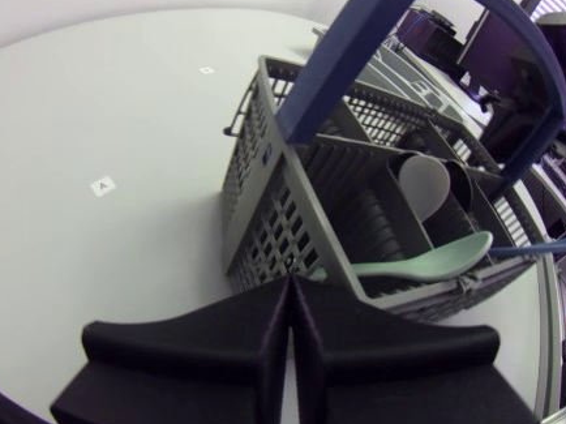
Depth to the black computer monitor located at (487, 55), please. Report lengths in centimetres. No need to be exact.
about 101 cm
